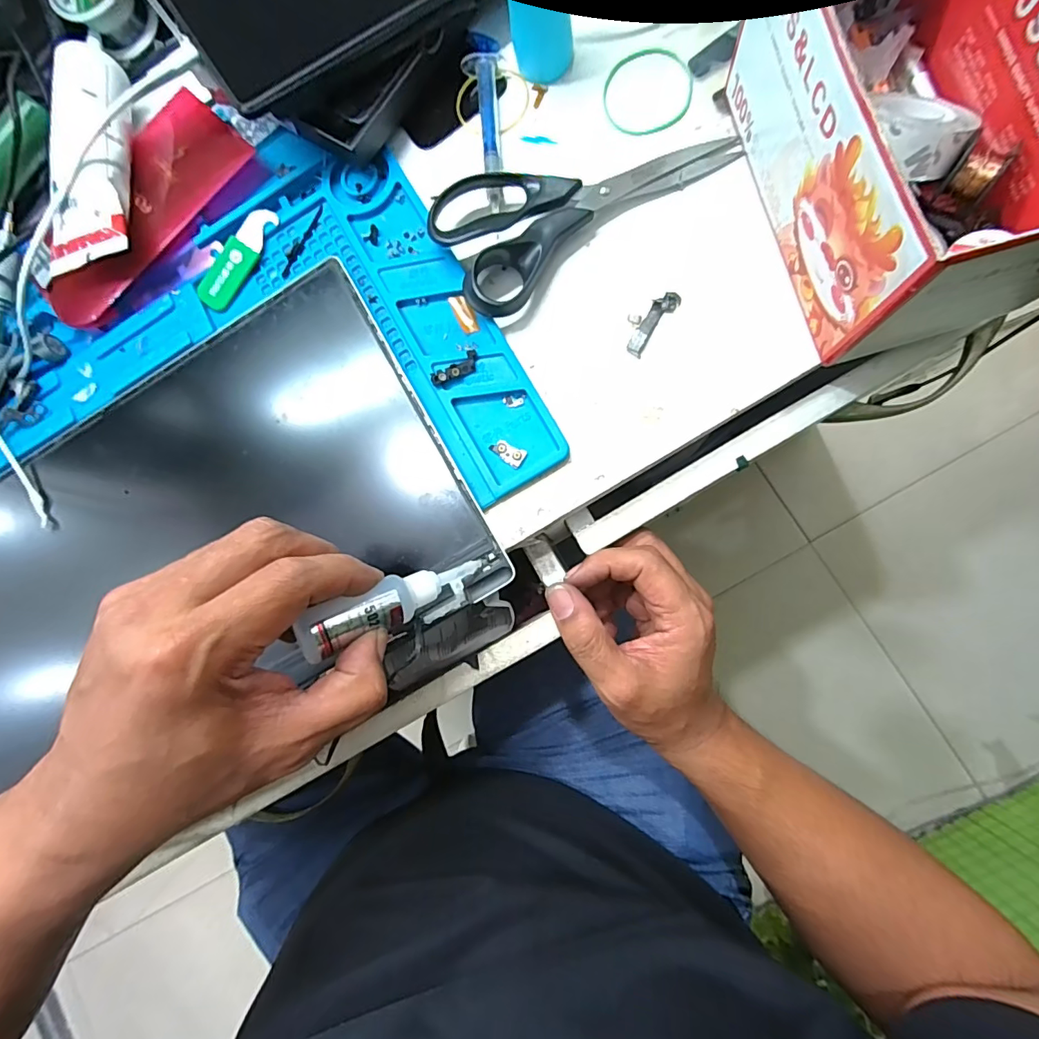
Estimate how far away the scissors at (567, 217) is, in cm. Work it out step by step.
Edges: (479, 314), (734, 137)
Physical size parallel to the image plane ≈ 17.7 cm
Size in the image = √((734 − 479)² + (314 − 137)²) = 310 px
Focal length ≈ 500 px
Depth = focal length × physical size / size in the image = 500 × 17.7 / 310 = 28.5 cm
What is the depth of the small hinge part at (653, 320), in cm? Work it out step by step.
Edges: (674, 292), (628, 352)
Physical size parallel to the image plane ≈ 4.3 cm
Size in the image = √((674 − 628)² + (352 − 292)²) = 76 px
Depth = focal length × physical size / size in the image = 500 × 4.3 / 76 = 28.3 cm
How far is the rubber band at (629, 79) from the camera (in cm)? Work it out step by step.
Edges: (602, 91), (692, 91)
Physical size parallel to the image plane ≈ 5.3 cm
Size in the image = 692 − 602 = 90 px
Depth = focal length × physical size / size in the image = 500 × 5.3 / 90 = 29.4 cm
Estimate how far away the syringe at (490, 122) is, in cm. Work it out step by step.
Edges: (484, 35), (491, 210)
Physical size parallel to the image plane ≈ 10.6 cm
Size in the image = √((491 − 484)² + (210 − 35)²) = 175 px
Depth = focal length × physical size / size in the image = 500 × 10.6 / 175 = 30.3 cm
